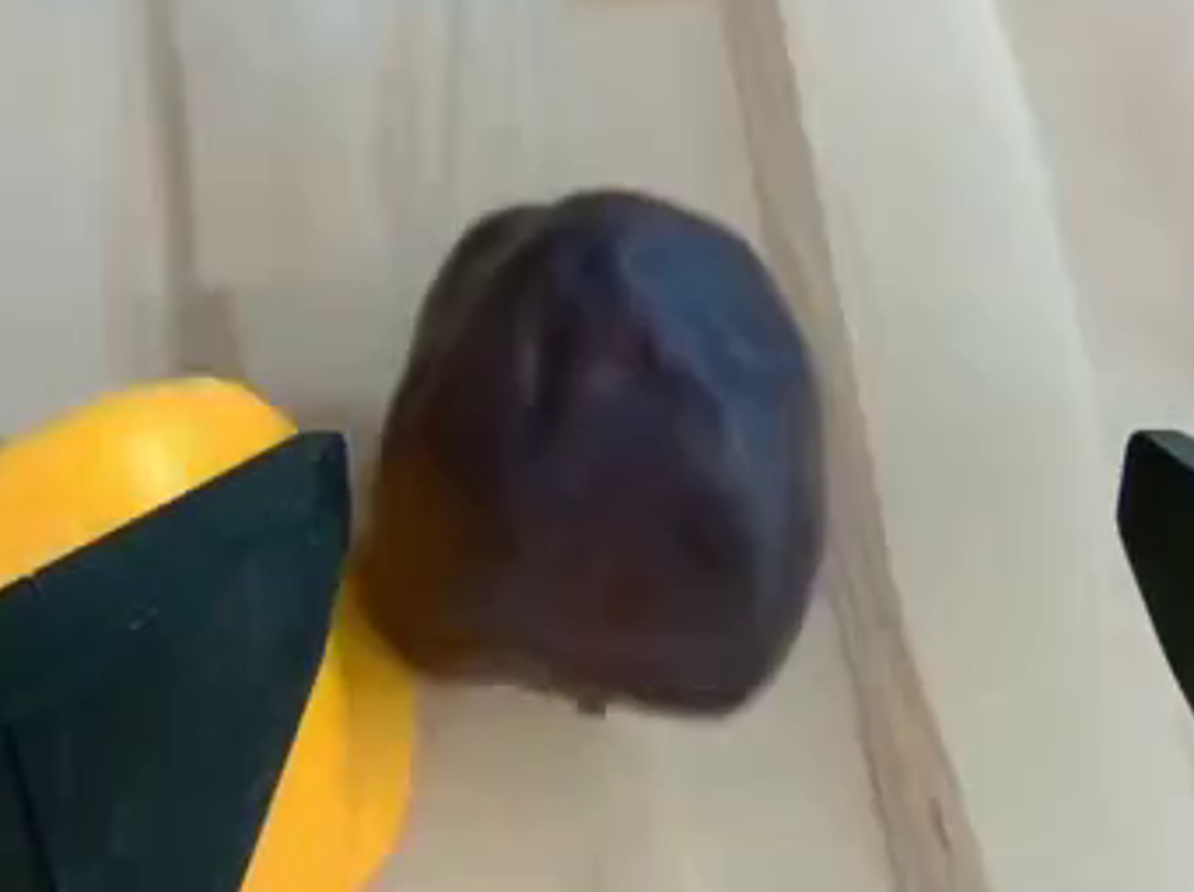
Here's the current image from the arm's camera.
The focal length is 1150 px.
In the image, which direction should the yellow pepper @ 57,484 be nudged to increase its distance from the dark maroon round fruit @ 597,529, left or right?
left
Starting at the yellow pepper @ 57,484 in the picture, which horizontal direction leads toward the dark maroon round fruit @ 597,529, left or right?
right
